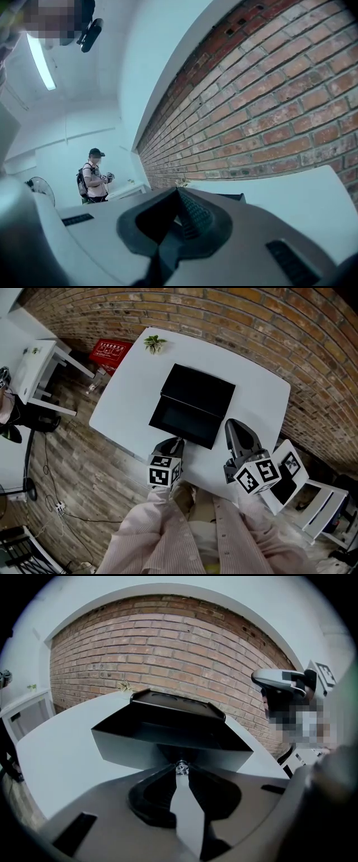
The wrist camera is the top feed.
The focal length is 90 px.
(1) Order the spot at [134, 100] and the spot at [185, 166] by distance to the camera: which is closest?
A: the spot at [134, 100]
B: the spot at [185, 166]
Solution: B
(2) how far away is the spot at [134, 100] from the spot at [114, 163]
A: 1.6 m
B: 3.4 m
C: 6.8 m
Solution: A
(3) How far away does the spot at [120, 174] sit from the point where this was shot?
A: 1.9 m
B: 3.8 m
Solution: A
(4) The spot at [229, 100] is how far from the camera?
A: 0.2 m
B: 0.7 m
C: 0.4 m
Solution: C
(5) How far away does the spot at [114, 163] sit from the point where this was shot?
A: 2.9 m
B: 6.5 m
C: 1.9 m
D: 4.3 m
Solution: C
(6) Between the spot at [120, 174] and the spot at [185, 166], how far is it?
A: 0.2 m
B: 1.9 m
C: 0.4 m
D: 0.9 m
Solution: B
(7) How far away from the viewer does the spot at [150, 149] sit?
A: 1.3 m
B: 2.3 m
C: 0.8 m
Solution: A
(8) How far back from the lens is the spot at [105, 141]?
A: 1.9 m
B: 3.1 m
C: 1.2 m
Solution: A
